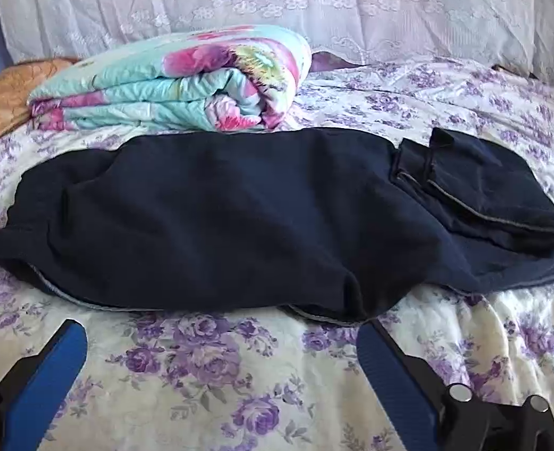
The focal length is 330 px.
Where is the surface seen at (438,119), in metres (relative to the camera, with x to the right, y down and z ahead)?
(0.316, -0.198, 0.550)

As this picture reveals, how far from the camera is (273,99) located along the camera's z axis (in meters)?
0.380

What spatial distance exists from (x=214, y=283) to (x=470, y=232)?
21.8 centimetres

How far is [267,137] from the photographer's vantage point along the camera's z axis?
301 millimetres

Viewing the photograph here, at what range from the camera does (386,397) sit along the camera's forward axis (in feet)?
0.286

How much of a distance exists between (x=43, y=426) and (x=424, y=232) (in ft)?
0.721

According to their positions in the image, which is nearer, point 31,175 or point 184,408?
point 184,408

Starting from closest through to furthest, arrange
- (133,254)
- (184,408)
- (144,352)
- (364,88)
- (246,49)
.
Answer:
(184,408) < (144,352) < (133,254) < (246,49) < (364,88)

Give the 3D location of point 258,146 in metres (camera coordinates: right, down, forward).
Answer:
(-0.015, -0.070, 0.286)

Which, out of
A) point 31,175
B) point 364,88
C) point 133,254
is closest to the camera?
point 133,254

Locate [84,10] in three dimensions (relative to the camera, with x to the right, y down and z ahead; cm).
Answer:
(-47.9, -58.5, 61.7)

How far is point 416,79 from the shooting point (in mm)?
609

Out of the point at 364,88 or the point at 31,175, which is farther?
the point at 364,88

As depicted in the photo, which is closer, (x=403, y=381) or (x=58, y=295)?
(x=403, y=381)

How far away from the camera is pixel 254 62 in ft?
1.193

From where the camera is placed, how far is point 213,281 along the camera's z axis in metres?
0.157

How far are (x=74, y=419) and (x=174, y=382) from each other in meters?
0.049

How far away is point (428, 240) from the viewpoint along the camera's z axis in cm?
19.3

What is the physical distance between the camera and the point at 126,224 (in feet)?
0.564

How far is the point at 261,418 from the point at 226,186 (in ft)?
0.489

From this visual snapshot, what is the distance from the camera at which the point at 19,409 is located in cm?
5.0

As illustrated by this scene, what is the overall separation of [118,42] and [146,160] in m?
0.708

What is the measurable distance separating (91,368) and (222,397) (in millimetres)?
64
